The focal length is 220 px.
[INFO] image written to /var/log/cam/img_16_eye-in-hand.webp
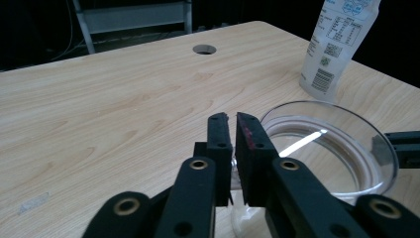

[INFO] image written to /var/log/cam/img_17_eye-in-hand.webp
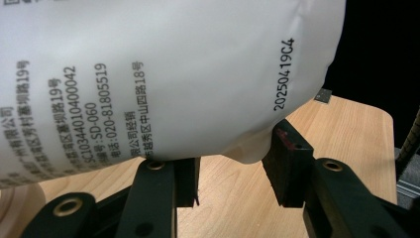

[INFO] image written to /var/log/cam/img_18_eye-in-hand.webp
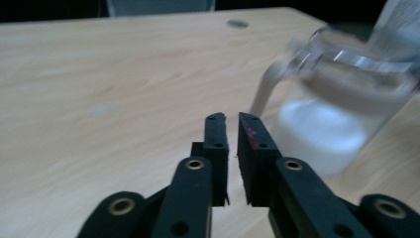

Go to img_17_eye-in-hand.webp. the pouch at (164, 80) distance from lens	5.4 cm
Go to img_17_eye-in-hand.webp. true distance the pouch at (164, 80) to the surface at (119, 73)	1.1 cm
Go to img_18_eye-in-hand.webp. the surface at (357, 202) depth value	18.0 cm
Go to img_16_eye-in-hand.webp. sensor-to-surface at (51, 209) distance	19.2 cm
